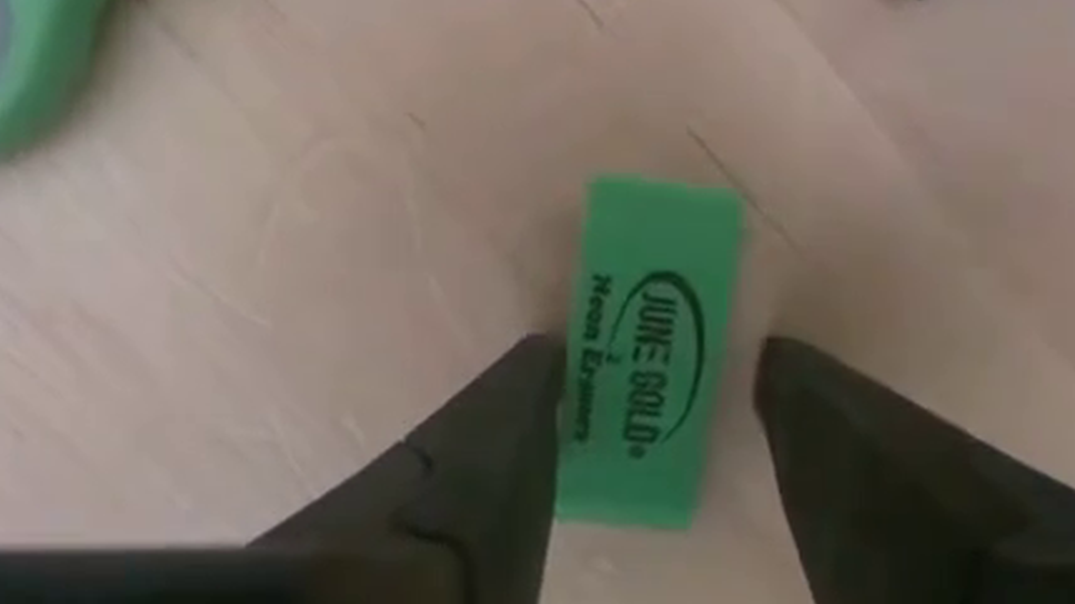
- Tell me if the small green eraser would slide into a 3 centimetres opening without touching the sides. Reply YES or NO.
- YES
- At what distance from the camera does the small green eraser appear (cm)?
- 9.6 centimetres
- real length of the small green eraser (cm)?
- 4.2 centimetres
